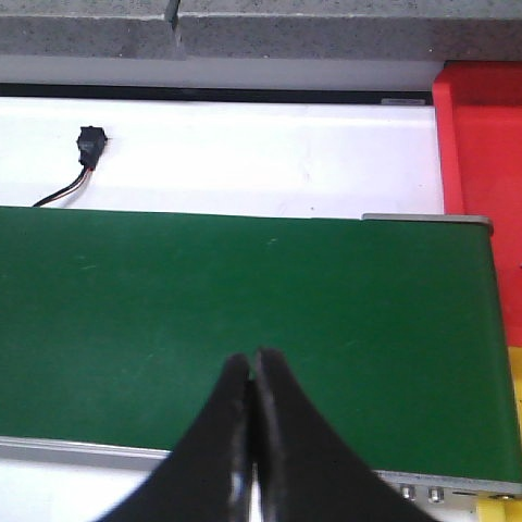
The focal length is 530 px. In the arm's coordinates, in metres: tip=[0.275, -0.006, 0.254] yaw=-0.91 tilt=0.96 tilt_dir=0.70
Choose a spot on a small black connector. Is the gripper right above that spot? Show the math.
Small black connector: pixel (91, 141)
Where the gripper would land: (286, 517)
Gap right in the image ≈ -0.154 m
Gap up in the image ≈ 0.305 m
Image right, in the arm's axes = (cos(yaw), sin(yaw)) = (cos(-0.91), sin(-0.91)) = (0.614, -0.790)
Image up, in the arm's axes = (-sin(yaw), cos(yaw)) = (0.790, 0.614)
Move = gap right × image right + gap up × image up = -0.154 × (0.614, -0.790) + 0.305 × (0.790, 0.614) = (0.146, 0.309) m
Target = tip + move = (0.275, -0.006) + (0.146, 0.309) = (0.421, 0.303) m
Length of the move = √(0.146² + 0.309²) = 0.342 m
Lined up (within 0.02 m)? 0.342 ≥ 0.02, so no
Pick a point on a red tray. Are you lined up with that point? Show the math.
Red tray: pixel (519, 124)
Where the gripper would land: (286, 517)
Gap right in the image ≈ 0.207 m
Gap up in the image ≈ 0.296 m
Image right, in the arm's axes = (cos(yaw), sin(yaw)) = (cos(-0.91), sin(-0.91)) = (0.614, -0.790)
Image up, in the arm's axes = (-sin(yaw), cos(yaw)) = (0.790, 0.614)
Move = gap right × image right + gap up × image up = 0.207 × (0.614, -0.790) + 0.296 × (0.790, 0.614) = (0.361, 0.018) m
Target = tip + move = (0.275, -0.006) + (0.361, 0.018) = (0.636, 0.012) m
Length of the move = √(0.361² + 0.018²) = 0.361 m
Lined up (within 0.02 m)? 0.361 ≥ 0.02, so no
